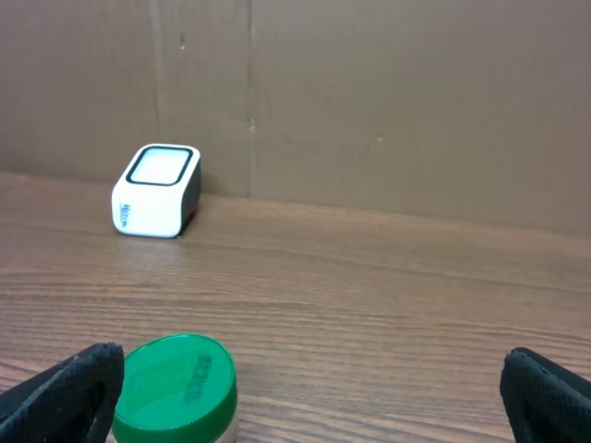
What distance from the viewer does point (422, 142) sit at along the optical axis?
57.0cm

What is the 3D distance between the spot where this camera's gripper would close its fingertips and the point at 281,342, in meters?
0.27

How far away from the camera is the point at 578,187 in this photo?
1.828 ft

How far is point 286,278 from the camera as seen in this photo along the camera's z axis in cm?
44.9

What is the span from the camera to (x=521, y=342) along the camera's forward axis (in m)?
0.37

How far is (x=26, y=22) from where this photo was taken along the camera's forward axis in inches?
23.71

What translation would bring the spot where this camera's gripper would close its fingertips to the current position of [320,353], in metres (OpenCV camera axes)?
(0.019, 0.081, 0.254)

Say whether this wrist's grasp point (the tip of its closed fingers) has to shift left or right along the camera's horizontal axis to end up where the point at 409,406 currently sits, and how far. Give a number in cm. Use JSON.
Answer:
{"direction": "right", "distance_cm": 8.3}

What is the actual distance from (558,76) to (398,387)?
0.46 meters

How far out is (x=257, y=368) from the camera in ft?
1.09

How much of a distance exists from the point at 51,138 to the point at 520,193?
0.75 metres

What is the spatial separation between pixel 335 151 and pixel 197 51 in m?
0.24

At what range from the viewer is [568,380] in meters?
0.07

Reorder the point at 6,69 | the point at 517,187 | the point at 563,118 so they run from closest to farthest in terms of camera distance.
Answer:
1. the point at 563,118
2. the point at 517,187
3. the point at 6,69

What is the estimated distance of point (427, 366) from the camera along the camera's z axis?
339 mm

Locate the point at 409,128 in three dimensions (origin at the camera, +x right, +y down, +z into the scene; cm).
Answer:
(16.5, -13.4, 56.7)

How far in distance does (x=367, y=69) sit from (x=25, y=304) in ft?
1.59

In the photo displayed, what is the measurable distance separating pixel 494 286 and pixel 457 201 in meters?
0.18

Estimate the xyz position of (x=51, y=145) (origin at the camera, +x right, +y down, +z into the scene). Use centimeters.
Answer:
(-40.9, -12.7, 68.4)

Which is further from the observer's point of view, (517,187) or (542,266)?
(517,187)

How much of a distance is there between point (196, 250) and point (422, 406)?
1.027 ft

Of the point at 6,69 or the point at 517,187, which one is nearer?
the point at 517,187

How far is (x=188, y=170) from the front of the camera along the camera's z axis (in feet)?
1.76

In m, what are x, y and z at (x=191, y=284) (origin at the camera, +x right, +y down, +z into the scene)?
(-0.111, 0.068, 0.433)

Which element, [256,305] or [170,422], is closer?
[170,422]

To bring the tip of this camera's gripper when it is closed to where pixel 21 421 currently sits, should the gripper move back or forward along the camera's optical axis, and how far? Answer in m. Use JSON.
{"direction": "back", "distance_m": 0.028}

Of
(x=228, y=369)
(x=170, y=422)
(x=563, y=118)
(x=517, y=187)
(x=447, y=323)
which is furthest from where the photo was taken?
(x=517, y=187)
